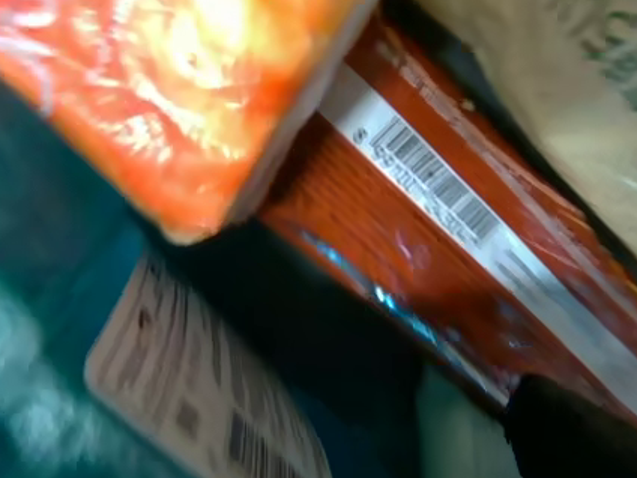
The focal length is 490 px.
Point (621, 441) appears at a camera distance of 0.072 m.
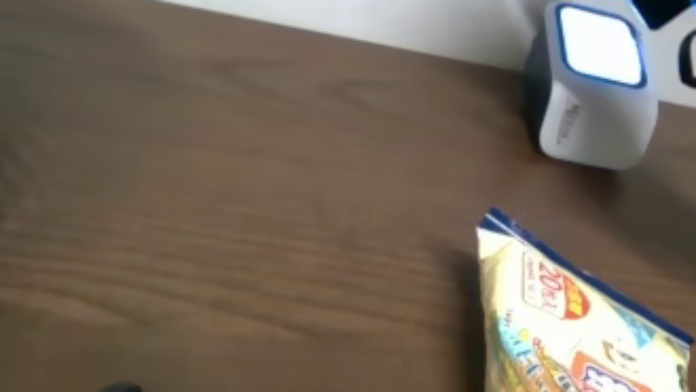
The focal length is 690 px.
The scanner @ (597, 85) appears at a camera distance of 0.472 m.
